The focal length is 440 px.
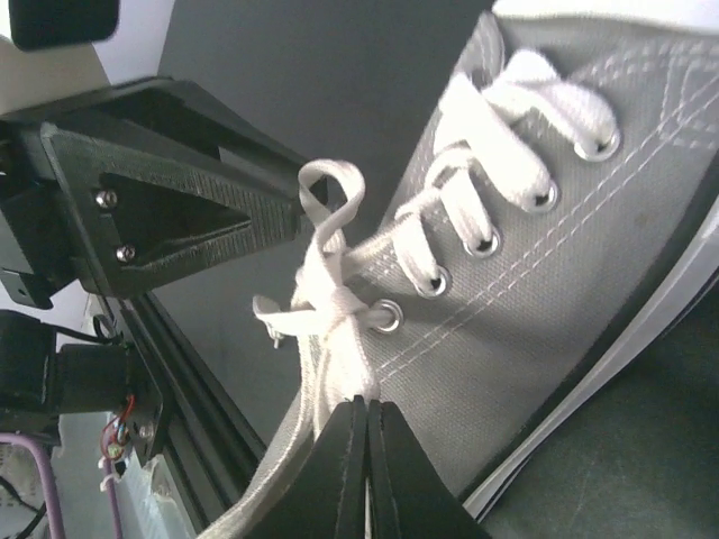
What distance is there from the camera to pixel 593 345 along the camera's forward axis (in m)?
0.10

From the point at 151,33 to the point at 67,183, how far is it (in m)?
0.56

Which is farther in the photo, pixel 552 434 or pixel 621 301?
pixel 552 434

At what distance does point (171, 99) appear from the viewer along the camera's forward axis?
0.560 feet

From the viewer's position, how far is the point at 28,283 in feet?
0.51

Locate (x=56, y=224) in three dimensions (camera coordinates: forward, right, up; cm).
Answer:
(15.6, -10.7, 1.7)

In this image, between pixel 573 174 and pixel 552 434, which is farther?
pixel 552 434

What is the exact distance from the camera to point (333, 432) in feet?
0.25

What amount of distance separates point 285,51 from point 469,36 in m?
0.16

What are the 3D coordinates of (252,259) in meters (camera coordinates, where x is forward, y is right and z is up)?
(0.299, -0.070, 0.008)

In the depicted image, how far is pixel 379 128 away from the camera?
0.22 meters

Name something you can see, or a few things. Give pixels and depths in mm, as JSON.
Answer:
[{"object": "knot", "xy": [326, 320], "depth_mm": 116}]

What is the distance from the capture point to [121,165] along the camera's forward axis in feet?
0.45

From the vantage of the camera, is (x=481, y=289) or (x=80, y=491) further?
(x=80, y=491)

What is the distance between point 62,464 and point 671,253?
0.79m

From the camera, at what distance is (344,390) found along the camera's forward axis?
11.9 centimetres

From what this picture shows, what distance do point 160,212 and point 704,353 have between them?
175mm

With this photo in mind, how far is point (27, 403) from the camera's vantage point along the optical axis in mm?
340
